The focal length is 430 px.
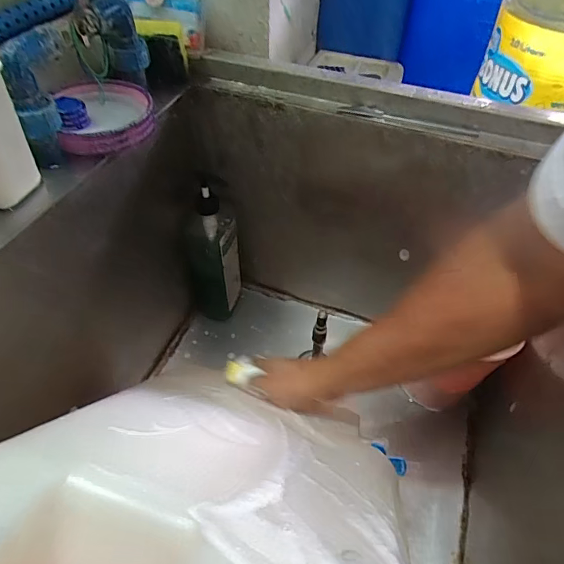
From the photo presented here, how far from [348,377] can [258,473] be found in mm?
145

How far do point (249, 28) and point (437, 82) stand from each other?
0.475m

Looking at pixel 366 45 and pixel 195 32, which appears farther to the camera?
pixel 366 45

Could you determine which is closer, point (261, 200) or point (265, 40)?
point (265, 40)

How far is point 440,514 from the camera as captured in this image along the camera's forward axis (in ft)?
2.007

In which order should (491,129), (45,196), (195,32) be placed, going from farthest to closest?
(195,32) → (491,129) → (45,196)

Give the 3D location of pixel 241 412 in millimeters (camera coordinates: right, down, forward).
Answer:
(-42, 134, 444)

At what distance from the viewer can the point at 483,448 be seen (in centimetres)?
65.6

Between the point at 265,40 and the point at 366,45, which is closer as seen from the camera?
the point at 265,40

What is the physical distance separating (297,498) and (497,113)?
0.470 m

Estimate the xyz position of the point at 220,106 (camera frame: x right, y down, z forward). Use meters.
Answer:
(-0.086, -0.244, 0.603)

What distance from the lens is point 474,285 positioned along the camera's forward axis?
1.153 ft

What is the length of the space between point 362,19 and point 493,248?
640 millimetres

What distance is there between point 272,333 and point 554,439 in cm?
47.5

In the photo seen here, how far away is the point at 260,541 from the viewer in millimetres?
263

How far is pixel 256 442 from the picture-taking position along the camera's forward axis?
1.252 feet

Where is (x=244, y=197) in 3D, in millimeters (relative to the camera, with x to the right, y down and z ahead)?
(-63, -140, 721)

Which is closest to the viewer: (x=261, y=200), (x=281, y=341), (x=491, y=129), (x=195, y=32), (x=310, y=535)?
(x=310, y=535)

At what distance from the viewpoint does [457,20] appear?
81.3 cm

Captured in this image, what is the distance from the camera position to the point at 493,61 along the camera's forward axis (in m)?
0.691

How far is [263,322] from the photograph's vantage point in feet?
2.707

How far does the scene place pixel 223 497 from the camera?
0.293 meters

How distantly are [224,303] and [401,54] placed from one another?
1.972 feet
